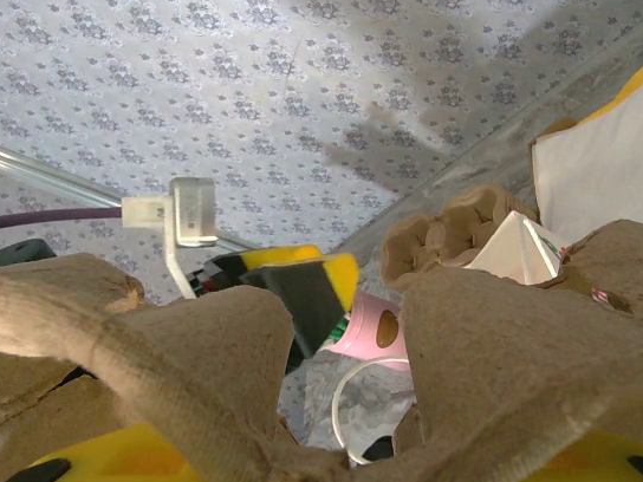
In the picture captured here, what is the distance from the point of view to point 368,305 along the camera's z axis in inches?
27.55

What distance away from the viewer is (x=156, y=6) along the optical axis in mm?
656

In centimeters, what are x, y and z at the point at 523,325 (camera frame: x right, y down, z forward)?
(2.9, 1.2, 6.6)

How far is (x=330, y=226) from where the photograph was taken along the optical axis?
106.6 cm

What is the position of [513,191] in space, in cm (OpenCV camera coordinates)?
(29.7, -7.6, 69.8)

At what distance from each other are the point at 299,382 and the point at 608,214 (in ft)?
2.488

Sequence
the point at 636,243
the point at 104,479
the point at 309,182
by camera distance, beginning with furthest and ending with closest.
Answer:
the point at 309,182, the point at 636,243, the point at 104,479

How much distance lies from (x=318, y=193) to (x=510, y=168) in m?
0.397

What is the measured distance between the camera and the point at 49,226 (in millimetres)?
914

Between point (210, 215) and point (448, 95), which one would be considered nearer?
point (210, 215)

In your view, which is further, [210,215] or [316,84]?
[316,84]

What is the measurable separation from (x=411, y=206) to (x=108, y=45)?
0.592m

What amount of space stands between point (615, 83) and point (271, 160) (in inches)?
22.87

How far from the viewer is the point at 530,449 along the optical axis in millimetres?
50

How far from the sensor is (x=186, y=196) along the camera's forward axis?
271 millimetres

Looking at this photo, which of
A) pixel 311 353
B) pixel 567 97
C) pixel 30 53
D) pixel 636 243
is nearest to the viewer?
pixel 636 243

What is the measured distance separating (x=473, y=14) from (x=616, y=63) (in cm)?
21.1

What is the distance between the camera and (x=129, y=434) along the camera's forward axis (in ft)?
0.241

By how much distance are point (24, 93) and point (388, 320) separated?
2.334 feet

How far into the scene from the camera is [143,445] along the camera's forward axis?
0.072 m

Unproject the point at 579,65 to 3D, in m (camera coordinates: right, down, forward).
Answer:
(0.394, -0.268, 0.678)

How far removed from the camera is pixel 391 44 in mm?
683

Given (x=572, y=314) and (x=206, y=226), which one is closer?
(x=572, y=314)
